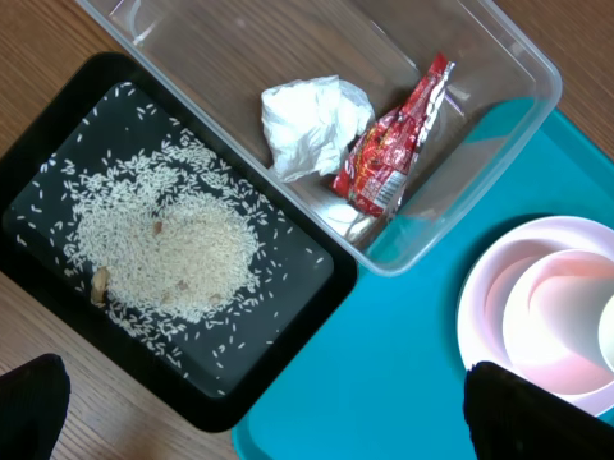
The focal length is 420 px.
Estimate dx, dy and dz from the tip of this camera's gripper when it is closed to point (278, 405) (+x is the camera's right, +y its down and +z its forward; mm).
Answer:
(-17, 122, 272)

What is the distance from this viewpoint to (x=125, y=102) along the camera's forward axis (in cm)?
33.7

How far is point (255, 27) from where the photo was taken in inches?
13.89

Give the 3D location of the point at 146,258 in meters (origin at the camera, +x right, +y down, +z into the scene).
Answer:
(-0.137, 0.025, 0.344)

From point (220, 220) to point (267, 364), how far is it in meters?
0.132

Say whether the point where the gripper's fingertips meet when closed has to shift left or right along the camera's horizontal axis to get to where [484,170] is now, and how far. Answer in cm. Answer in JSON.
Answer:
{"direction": "right", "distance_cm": 12.8}

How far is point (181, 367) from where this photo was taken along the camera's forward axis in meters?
0.355

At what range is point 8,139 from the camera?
32.7cm

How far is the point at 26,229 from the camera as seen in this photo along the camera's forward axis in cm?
32.9

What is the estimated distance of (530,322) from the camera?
1.236 ft

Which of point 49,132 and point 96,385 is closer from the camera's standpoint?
point 49,132

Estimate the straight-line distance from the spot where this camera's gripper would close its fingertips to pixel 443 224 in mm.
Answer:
221

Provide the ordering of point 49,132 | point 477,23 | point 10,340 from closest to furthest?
point 477,23
point 49,132
point 10,340

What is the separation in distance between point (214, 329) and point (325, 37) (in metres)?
0.271

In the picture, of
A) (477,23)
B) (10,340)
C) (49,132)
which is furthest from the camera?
(10,340)

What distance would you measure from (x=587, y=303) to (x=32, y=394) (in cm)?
35.5

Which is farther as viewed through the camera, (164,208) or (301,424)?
(301,424)

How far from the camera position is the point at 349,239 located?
368 millimetres

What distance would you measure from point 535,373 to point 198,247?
310 mm

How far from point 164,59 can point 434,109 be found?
0.738 feet

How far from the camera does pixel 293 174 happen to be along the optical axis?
329 millimetres

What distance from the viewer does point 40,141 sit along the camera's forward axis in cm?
31.1

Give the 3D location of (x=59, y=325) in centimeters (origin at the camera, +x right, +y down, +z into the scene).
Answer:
(-21.4, 8.2, 33.9)

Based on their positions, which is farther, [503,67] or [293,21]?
[293,21]

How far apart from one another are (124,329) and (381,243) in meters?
0.233

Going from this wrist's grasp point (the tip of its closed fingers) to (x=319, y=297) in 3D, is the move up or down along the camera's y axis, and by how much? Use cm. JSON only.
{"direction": "down", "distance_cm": 2.5}

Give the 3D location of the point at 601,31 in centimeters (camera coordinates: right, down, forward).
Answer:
(26.8, -18.2, 40.2)
